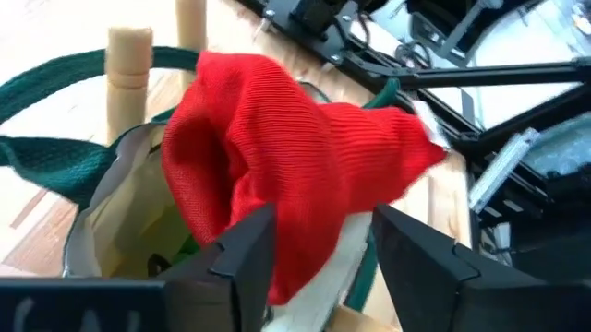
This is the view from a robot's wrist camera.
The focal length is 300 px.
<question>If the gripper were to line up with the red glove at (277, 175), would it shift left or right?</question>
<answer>left</answer>
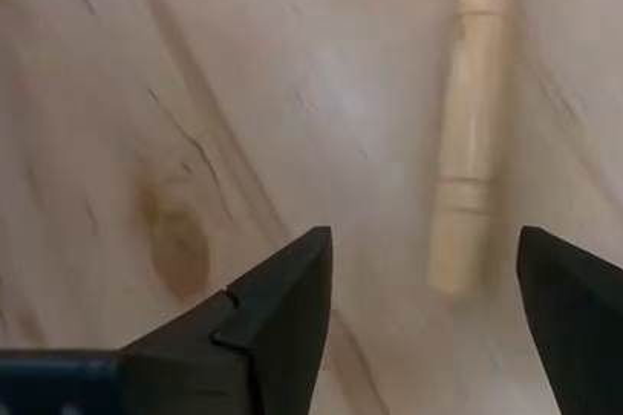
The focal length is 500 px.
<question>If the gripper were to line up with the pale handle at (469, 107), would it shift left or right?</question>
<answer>right</answer>
